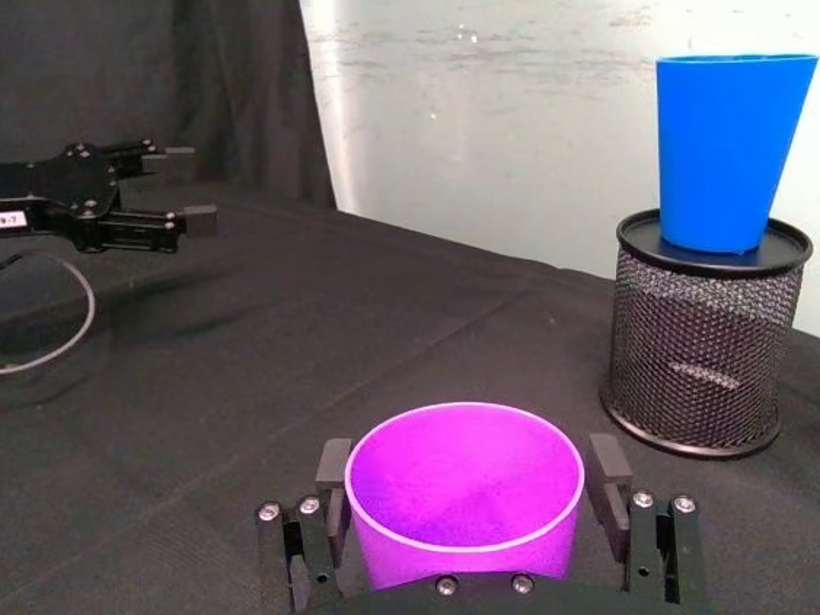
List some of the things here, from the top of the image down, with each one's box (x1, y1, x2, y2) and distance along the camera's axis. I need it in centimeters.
1. blue cup: [657, 54, 817, 254], 22.8 cm
2. black mesh pencil holder: [602, 210, 813, 458], 24.9 cm

